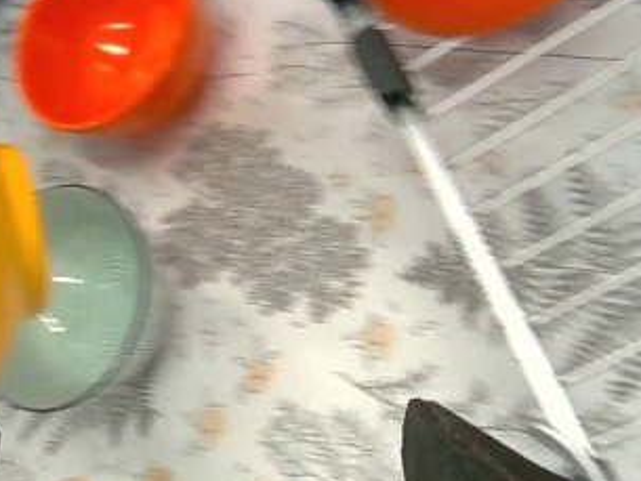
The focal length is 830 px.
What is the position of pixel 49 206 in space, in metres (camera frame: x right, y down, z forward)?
(-0.137, -0.017, 0.409)

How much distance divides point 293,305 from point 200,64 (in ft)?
0.436

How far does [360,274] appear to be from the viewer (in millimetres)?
388

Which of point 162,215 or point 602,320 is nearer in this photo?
point 602,320

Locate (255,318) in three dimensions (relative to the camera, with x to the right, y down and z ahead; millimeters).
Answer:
(-32, 38, 403)

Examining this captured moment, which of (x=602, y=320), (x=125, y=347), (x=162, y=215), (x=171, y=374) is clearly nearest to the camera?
(x=602, y=320)

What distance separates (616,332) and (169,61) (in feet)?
0.749

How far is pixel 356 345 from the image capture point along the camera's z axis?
0.379 m

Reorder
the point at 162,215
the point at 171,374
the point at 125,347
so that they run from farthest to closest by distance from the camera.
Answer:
1. the point at 162,215
2. the point at 171,374
3. the point at 125,347

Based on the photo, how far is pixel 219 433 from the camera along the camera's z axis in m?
0.394

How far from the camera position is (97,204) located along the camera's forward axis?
396 millimetres

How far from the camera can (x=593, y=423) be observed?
0.332m

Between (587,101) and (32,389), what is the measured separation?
0.284 m

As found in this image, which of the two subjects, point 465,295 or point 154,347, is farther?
point 154,347

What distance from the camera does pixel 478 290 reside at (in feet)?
1.194

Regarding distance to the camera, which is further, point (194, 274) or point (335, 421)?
point (194, 274)

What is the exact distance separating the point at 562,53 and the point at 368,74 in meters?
0.108

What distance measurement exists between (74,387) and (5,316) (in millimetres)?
189

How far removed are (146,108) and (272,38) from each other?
0.269 ft

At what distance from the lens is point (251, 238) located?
415mm

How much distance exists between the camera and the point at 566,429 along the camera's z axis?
271 mm

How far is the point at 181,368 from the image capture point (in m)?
0.412

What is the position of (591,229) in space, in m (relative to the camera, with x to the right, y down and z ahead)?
(0.108, -0.003, 0.352)
